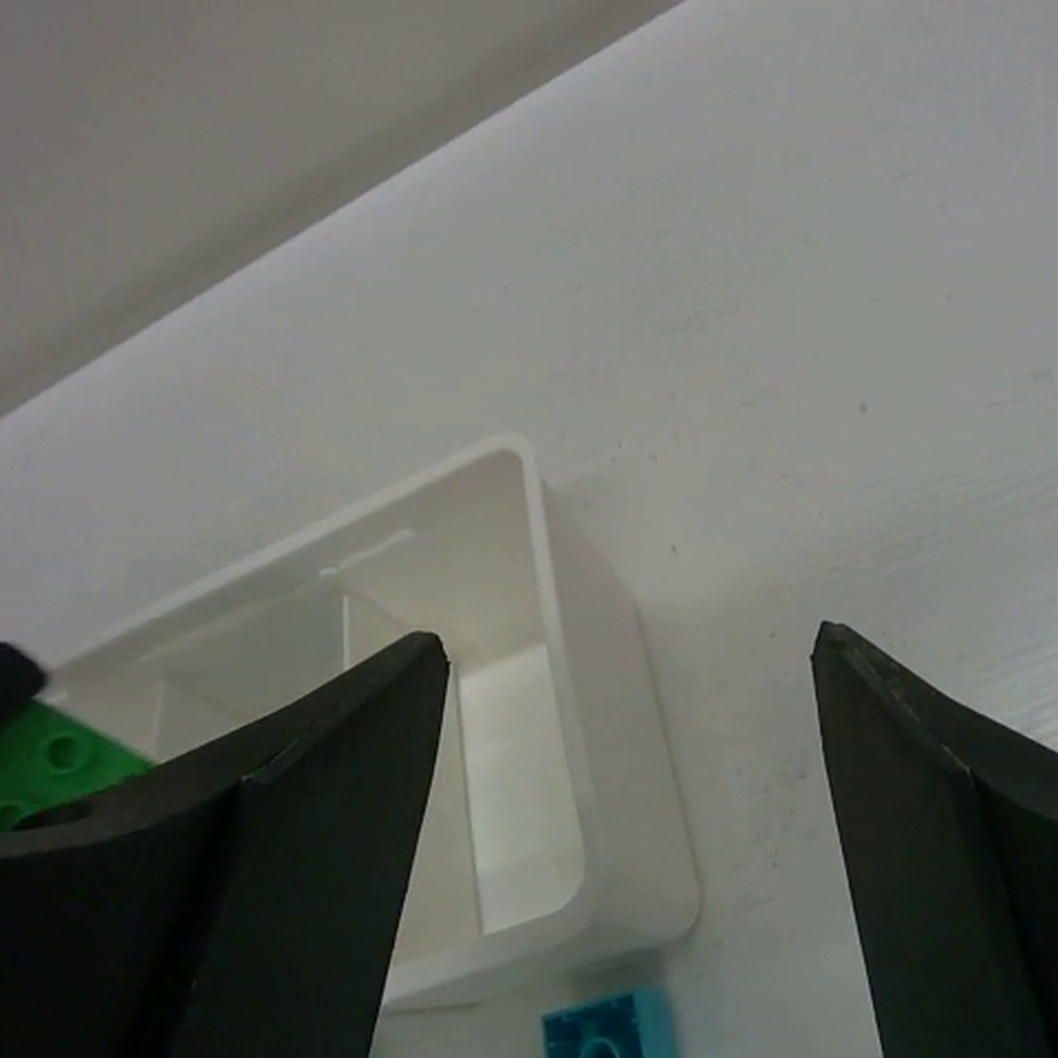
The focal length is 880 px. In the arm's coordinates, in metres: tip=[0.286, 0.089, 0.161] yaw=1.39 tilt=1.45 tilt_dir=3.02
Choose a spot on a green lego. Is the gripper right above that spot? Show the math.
Green lego: at (45, 761)
Where the gripper would land: (856, 829)
Error right in the image ~ -0.127 m
Error up in the image ~ -0.007 m (measured in the arm's xy plane; from this camera angle, the point appears above the landing spot)
Image right, in the arm's axes = (cos(yaw), sin(yaw)) = (cos(1.39), sin(1.39)) = (0.180, 0.984)
Image up, in the arm's axes = (-sin(yaw), cos(yaw)) = (-0.984, 0.180)
Move = error right * image right + error up * image up = -0.127 * (0.180, 0.984) + (-0.007) * (-0.984, 0.180) = (-0.016, -0.126) m
Target = tip + move = (0.286, 0.089) + (-0.016, -0.126) = (0.270, -0.037) m
Distance to move = sqrt((-0.016)**2 + (-0.126)**2) = 0.127 m
Lined up (within 0.02 m)? 0.127 >= 0.02, so no
